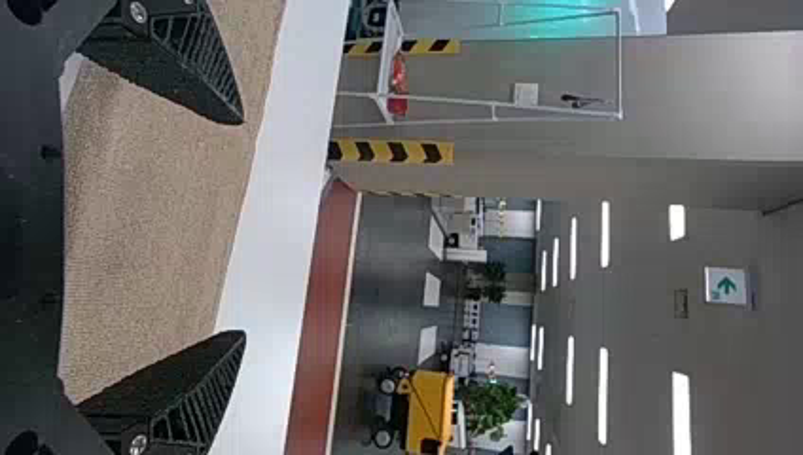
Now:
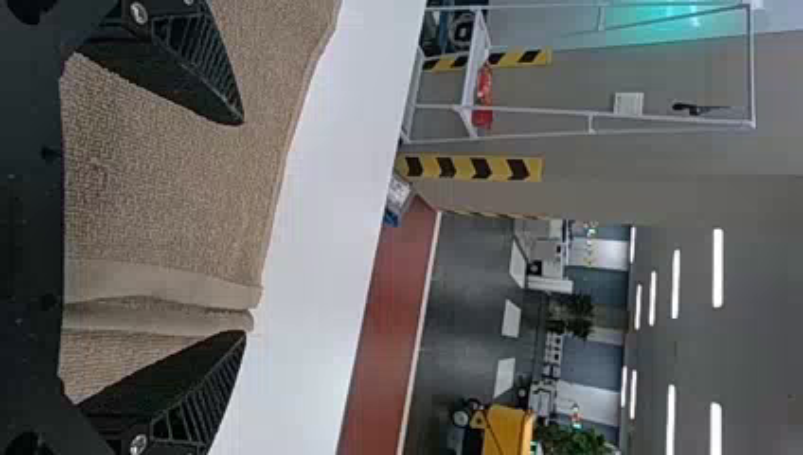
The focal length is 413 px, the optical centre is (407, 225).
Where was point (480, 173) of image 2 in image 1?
[397, 156]
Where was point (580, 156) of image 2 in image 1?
[486, 141]
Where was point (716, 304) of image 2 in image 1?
[604, 264]
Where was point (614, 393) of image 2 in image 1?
[525, 349]
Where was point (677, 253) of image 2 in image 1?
[574, 221]
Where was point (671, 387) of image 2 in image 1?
[570, 339]
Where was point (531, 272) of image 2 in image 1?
[448, 244]
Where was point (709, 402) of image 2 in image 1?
[598, 348]
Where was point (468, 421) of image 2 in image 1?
[395, 388]
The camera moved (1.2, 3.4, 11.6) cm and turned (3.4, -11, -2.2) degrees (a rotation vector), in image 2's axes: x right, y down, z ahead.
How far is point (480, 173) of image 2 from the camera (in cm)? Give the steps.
Same point in image 1: (397, 156)
Lens distortion: small
Without the rotation = (397, 156) rotated by (-3.4, 11, 2.2) degrees = (479, 181)
Parallax in y = 181 - 173 = 8 px, too small to triangulate
Depth ≈ 214.8 cm
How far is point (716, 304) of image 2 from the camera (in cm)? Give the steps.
Same point in image 1: (604, 264)
Lens distortion: small
Without the rotation = (604, 264) rotated by (-3.4, 11, 2.2) degrees = (712, 306)
Parallax in x = 712 - 716 = -4 px, too small to triangulate
Depth ≈ 520.1 cm
